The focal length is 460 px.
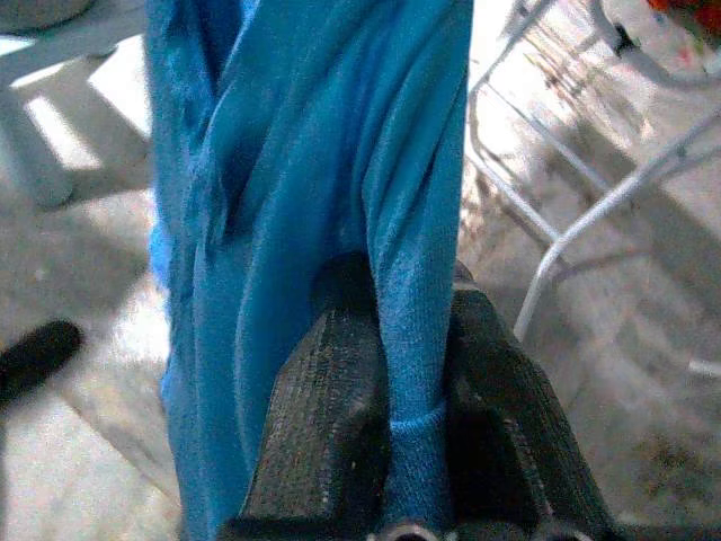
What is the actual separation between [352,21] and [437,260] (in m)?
0.040

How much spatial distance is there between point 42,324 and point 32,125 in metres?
0.295

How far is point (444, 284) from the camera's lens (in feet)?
0.212

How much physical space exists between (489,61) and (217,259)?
81.2cm

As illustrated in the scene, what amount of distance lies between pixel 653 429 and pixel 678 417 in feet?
0.255

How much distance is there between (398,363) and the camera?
0.064 metres

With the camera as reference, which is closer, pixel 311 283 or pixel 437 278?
pixel 437 278

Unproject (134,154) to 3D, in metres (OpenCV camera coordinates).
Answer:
(-0.422, -0.206, 0.845)

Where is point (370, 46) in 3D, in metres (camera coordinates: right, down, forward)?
(0.001, -0.034, 0.071)

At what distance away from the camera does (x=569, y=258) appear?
1038 millimetres

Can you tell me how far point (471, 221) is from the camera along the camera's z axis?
100.1cm

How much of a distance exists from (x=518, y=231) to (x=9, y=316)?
962 mm

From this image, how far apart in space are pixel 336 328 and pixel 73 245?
2.728 ft

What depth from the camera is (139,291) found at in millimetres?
748

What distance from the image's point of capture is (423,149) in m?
0.064

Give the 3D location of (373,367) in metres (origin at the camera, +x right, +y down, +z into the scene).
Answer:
(0.002, 0.014, 0.061)

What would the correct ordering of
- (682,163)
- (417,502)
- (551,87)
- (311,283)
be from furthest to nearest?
(551,87), (682,163), (311,283), (417,502)

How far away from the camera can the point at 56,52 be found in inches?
23.60

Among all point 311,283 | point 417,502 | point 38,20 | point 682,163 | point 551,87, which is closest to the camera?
point 417,502

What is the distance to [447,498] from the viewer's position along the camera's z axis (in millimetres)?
63

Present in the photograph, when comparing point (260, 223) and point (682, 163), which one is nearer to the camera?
point (260, 223)

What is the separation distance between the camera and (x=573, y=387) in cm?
91.1

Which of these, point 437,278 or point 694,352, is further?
point 694,352
